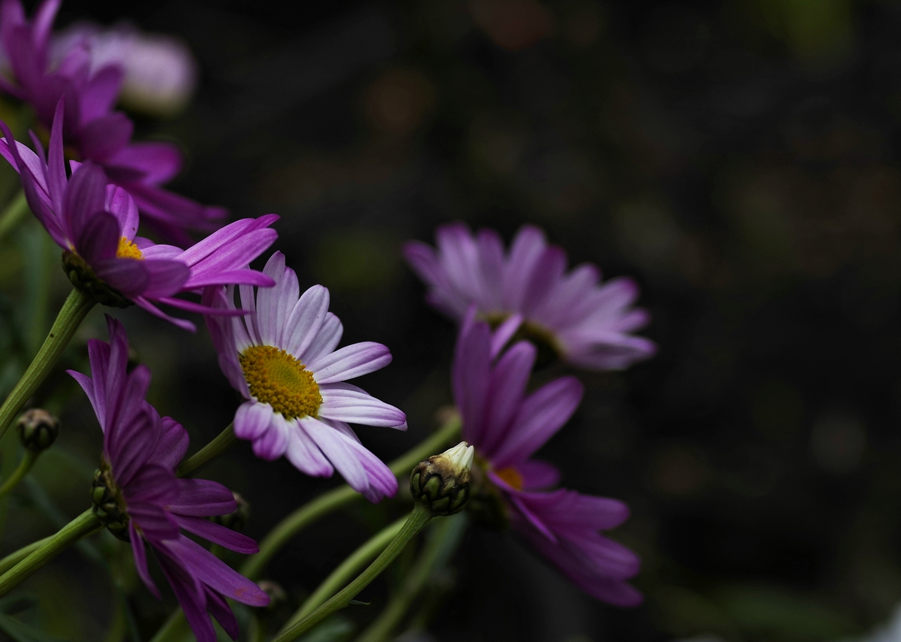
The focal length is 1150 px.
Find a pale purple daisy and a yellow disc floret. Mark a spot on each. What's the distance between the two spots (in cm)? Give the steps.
Pale purple daisy: at (528, 478), depth ≈ 22.1 cm
Yellow disc floret: at (280, 381), depth ≈ 17.6 cm
Offset across the image ≈ 4.6 cm
Depth offset = 22.1 − 17.6 = 4.5 cm
Total distance = √(offset across the image² + depth offset²) = √(4.6² + 4.5²) = 6.4 cm
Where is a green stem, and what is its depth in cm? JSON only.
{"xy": [342, 499], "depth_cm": 21.0}
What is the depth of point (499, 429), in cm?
21.3
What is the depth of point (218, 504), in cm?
16.8
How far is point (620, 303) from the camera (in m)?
0.281
